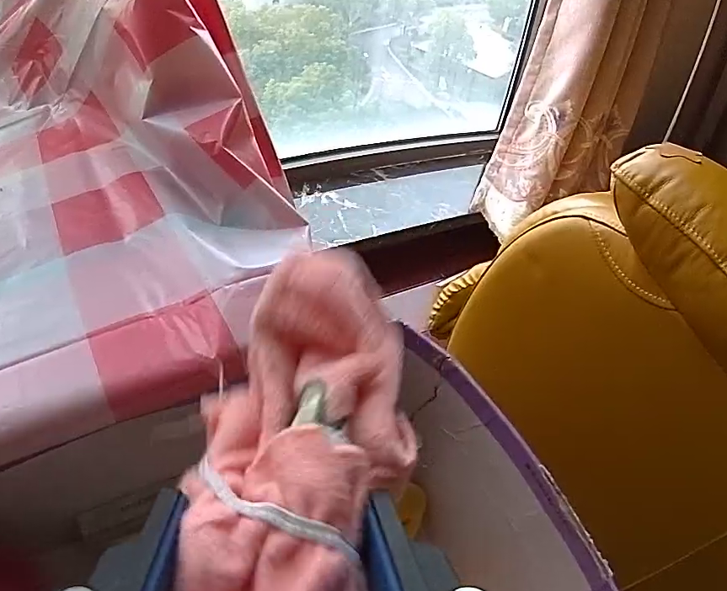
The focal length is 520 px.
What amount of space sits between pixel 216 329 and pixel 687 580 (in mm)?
515

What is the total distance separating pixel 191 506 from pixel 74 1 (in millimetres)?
381

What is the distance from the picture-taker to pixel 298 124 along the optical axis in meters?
1.204

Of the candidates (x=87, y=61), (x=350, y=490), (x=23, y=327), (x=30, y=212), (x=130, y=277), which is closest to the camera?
(x=350, y=490)

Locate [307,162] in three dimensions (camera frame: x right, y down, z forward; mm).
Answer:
(-124, -318, 1200)

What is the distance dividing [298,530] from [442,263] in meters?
1.149

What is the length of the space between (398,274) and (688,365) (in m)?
0.825

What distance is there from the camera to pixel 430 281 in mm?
1178

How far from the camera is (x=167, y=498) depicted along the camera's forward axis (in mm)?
98

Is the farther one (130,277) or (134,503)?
(134,503)

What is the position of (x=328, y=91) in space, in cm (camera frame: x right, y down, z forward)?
(-6.7, -49.1, 117.6)

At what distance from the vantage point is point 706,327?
1.133 ft

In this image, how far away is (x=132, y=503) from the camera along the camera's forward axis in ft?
0.803

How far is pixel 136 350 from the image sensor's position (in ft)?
0.623

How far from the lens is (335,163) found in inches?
48.75

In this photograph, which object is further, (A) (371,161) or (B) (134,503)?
(A) (371,161)

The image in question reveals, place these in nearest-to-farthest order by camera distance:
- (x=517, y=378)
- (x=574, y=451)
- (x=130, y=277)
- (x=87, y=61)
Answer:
1. (x=130, y=277)
2. (x=87, y=61)
3. (x=574, y=451)
4. (x=517, y=378)

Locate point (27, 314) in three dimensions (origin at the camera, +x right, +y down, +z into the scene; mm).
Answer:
(-146, 4, 193)

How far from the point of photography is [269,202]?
10.21 inches

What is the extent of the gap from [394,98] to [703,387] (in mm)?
1108

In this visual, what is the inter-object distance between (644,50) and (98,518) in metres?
1.121

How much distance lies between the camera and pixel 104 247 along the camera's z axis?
229 millimetres

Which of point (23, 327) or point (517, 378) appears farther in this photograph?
point (517, 378)
